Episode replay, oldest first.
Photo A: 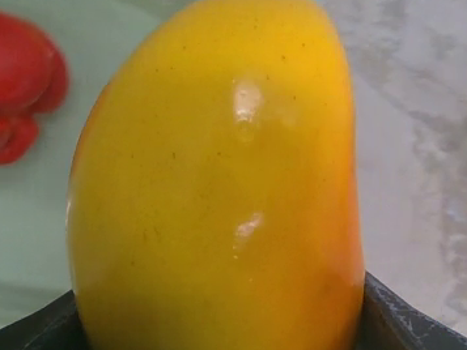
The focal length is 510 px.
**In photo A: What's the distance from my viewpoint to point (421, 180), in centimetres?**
37.7 cm.

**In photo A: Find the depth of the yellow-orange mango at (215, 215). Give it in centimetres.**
8.8 cm.

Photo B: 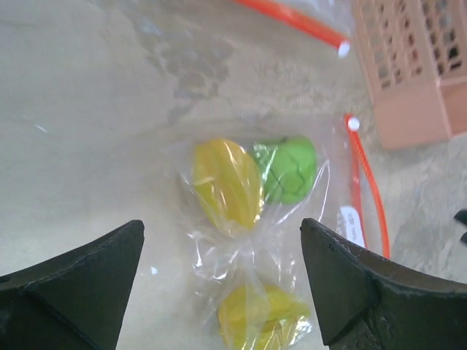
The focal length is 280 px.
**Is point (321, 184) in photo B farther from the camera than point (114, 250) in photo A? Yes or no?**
Yes.

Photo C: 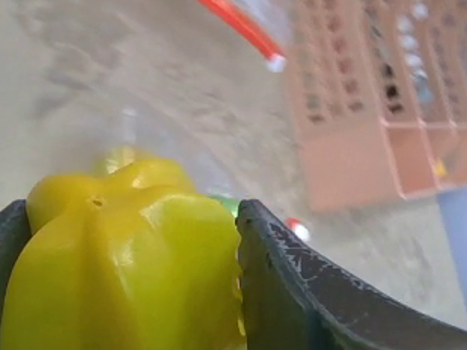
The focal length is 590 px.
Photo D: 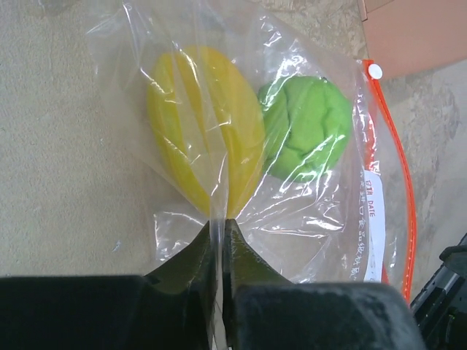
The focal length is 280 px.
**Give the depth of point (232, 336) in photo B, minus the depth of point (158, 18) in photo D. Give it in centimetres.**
7.1 cm.

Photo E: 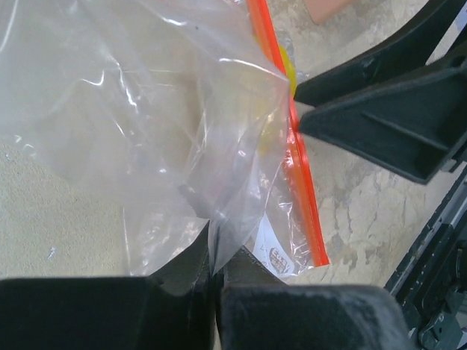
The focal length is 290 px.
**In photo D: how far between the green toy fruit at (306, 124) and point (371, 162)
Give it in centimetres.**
16.8 cm.

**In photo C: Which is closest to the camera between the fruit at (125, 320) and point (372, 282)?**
The fruit at (125, 320).

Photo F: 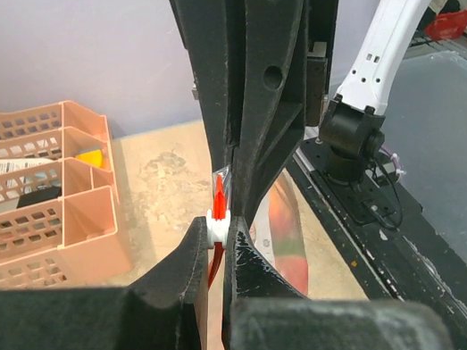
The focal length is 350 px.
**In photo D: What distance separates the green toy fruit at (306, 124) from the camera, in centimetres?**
16.4 cm.

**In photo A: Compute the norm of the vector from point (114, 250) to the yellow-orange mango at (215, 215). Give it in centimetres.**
1.9 cm.

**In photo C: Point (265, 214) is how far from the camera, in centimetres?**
13.5 cm.

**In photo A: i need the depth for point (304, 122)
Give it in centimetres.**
9.2 cm.

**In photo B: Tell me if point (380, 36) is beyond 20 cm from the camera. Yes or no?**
Yes.

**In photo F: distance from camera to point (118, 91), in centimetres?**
67.1 cm.

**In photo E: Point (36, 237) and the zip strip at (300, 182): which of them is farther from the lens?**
The zip strip at (300, 182).

